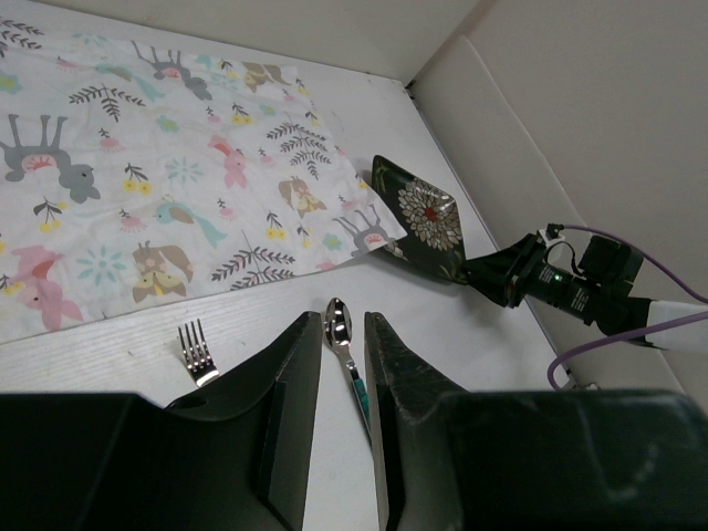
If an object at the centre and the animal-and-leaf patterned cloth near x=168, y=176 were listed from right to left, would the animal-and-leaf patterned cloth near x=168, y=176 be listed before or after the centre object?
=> After.
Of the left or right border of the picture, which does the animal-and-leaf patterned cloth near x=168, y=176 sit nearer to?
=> Left.
